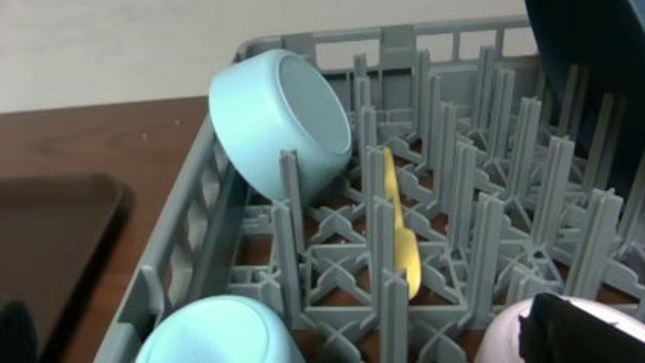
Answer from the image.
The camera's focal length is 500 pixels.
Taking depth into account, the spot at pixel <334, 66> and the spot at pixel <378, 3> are 0.124 m apart.
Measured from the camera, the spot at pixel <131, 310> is 0.199 m away.
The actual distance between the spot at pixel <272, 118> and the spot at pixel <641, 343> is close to 0.257 m.
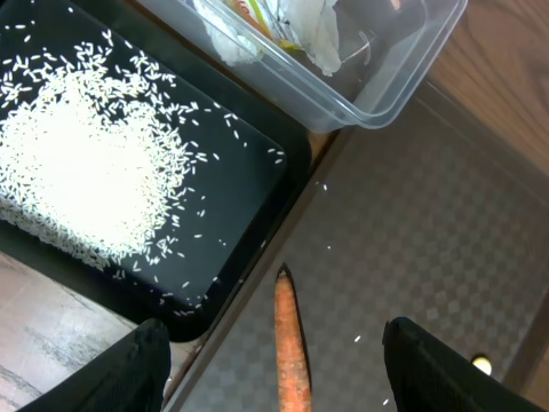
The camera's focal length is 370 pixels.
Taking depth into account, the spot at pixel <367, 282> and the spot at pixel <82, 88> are 0.293 m apart.
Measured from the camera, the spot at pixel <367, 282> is 0.345 m away.
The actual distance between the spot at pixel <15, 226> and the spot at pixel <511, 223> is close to 0.454 m.
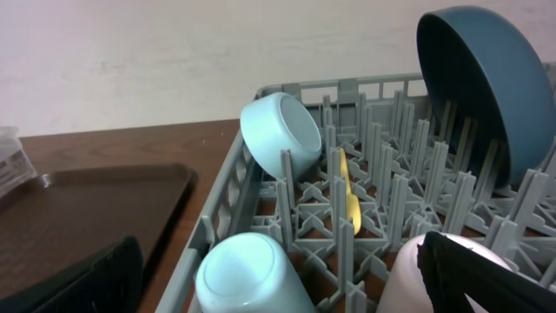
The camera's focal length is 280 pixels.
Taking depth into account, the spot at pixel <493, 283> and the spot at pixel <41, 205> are 0.546 m apart.
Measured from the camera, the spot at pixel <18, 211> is 0.418 m away.
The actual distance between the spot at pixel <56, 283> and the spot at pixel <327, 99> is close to 0.461 m.
